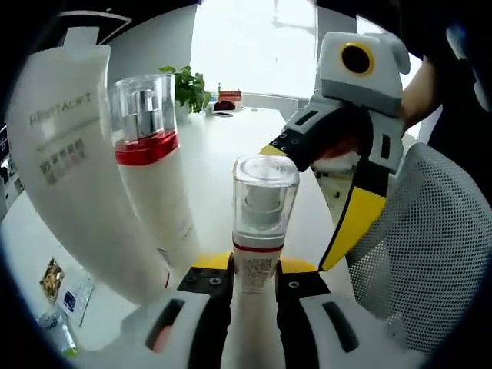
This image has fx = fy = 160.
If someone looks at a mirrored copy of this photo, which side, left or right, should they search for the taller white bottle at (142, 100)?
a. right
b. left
a

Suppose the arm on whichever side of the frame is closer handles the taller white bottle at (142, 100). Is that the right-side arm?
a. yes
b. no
b

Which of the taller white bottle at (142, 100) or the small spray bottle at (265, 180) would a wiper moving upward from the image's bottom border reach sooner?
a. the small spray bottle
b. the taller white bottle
a

